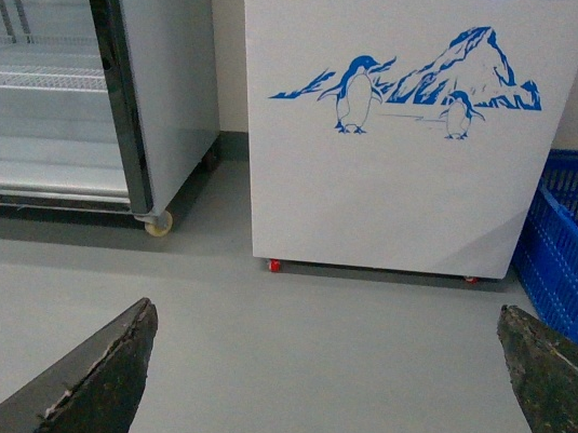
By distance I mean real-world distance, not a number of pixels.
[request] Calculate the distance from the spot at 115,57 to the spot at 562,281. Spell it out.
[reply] Eighty-six centimetres.
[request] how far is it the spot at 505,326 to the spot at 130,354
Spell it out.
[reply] Eight centimetres.
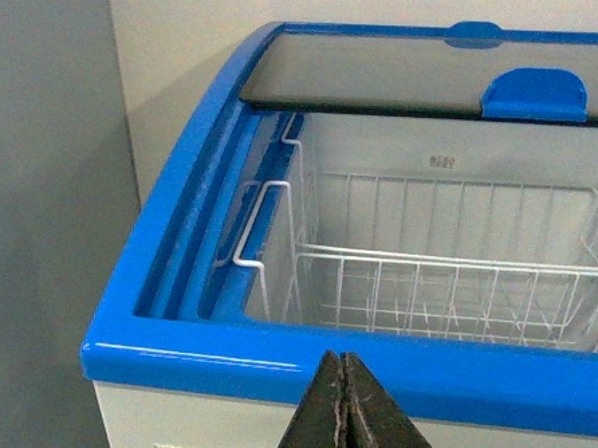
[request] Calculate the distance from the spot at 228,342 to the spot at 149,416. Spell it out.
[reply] Six centimetres.
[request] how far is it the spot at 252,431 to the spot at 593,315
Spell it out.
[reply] Fifty-five centimetres.
